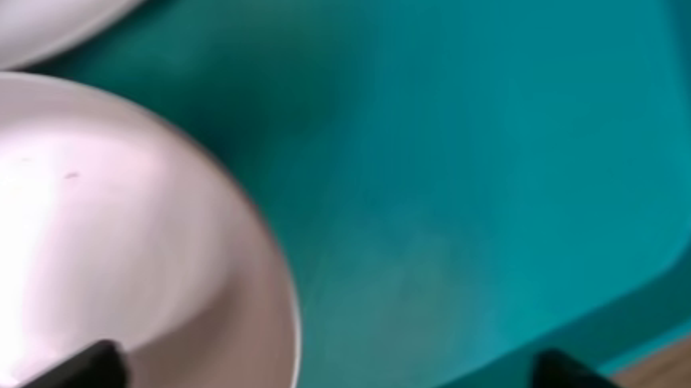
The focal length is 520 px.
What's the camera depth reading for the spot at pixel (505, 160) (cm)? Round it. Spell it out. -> seventeen centimetres
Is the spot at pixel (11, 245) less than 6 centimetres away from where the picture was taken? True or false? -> false
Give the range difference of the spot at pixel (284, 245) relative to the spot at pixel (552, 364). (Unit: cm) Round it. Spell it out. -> seven centimetres
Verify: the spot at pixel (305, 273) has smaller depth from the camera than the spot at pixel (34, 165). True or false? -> false
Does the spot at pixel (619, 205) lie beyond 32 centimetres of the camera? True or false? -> false
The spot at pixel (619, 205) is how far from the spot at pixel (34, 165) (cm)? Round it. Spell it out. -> eighteen centimetres
